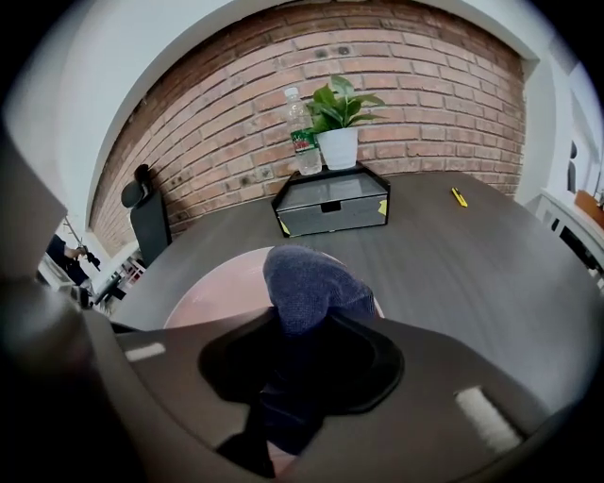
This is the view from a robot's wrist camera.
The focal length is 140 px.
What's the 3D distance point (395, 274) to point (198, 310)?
Approximately 10.6 inches
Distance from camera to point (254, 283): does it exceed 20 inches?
No
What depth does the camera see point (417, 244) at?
Approximately 7.2 inches
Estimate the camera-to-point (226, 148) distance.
Approximately 17.7 inches
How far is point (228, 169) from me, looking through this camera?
Approximately 19.6 inches
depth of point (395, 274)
Approximately 6.3 inches
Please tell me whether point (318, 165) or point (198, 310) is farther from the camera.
Point (318, 165)
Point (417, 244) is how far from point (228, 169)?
Approximately 24.7 inches
